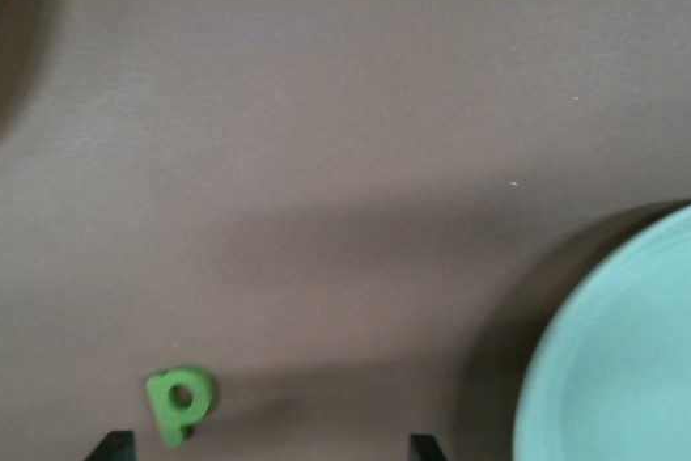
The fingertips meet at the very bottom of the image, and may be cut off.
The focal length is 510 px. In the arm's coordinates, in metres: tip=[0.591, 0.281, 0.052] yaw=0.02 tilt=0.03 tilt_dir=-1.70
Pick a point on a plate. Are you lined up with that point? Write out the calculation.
Plate: pixel (618, 447)
Where the gripper would land: (283, 386)
Offset right in the picture ≈ 0.143 m
Offset up in the picture ≈ -0.027 m
Picture right, in the arm's axes = (cos(yaw), sin(yaw)) = (cos(0.02), sin(0.02)) = (1.000, 0.020)
Picture up, in the arm's axes = (-sin(yaw), cos(yaw)) = (-0.020, 1.000)
Move = offset right × picture right + offset up × picture up = 0.143 × (1.000, 0.020) + (-0.027) × (-0.020, 1.000) = (0.144, -0.024) m
Target = tip + move = (0.591, 0.281) + (0.144, -0.024) = (0.735, 0.257) m
Distance to move = √(0.144² + (-0.024)²) = 0.146 m
Lined up (within 0.02 m)? 0.146 ≥ 0.02, so no
